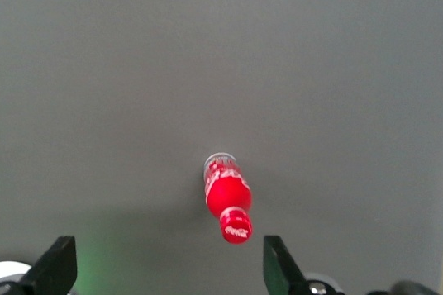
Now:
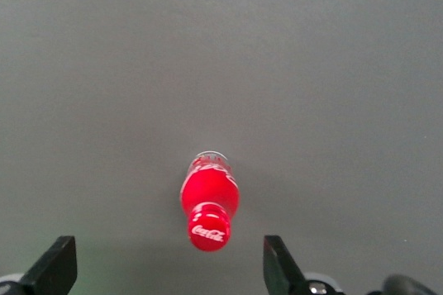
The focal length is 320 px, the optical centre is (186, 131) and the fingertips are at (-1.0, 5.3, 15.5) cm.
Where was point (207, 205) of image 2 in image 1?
[233, 210]
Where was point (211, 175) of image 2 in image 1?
[231, 183]
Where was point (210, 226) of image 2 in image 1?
[237, 226]
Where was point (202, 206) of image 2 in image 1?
[229, 211]
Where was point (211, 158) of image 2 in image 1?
[225, 162]
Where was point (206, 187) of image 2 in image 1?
[228, 194]
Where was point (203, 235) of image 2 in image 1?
[233, 233]
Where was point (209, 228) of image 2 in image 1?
[236, 227]
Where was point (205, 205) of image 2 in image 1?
[231, 210]
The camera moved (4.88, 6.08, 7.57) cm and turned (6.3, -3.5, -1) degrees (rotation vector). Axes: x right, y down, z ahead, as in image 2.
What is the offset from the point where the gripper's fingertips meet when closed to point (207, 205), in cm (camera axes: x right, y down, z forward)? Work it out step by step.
Match in image 1: (233, 210)
Lens distortion: small
With the camera's turn undone = (233, 210) rotated by (-6.3, 3.5, 1) degrees = (253, 251)
Parallax in x = 253 - 207 = 46 px
Pixels from centre = 253 - 186 = 67 px
Depth = (focal length * move right - pixels from centre * move ahead) / parallax = (320 * 4.88 - 67 * 7.57) / 46 = (1561.6 - 507.19) / 46 = 1054.41 / 46 = 22.9 cm
Right of the camera = (x - centre x) * depth / focal length = (207 - 186) * 22.9 / 320 = 1.5 cm
Down from the camera = (y - centre y) * depth / focal length = (205 - 131) * 22.9 / 320 = 5.3 cm
From the fingertips = (right, down, depth) - fingertips = (1.5, 5.3, 22.9) - (-1.0, 5.3, 15.5) = (2.5, 0.0, 7.4) cm
Between the fingers? no
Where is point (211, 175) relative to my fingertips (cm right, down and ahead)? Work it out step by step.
Match in image 1: (231, 183)
Lens distortion: small
With the camera's turn undone = (231, 183) rotated by (-6.3, 3.5, 1) degrees = (251, 222)
Parallax in y = 222 - 175 = 47 px
Pixels from centre = 222 - 131 = 91 px
Depth = (focal length * move down - pixels from centre * move ahead) / parallax = (320 * 6.08 - 91 * 7.57) / 47 = (1945.6 - 688.87) / 47 = 1256.73 / 47 = 26.7 cm
Right of the camera = (x - centre x) * depth / focal length = (211 - 186) * 26.7 / 320 = 2.1 cm
Down from the camera = (y - centre y) * depth / focal length = (175 - 131) * 26.7 / 320 = 3.7 cm
From the fingertips = (right, down, depth) - fingertips = (2.1, 3.7, 26.7) - (-1.0, 5.3, 15.5) = (3.1, -1.6, 11.2) cm
Between the fingers? no
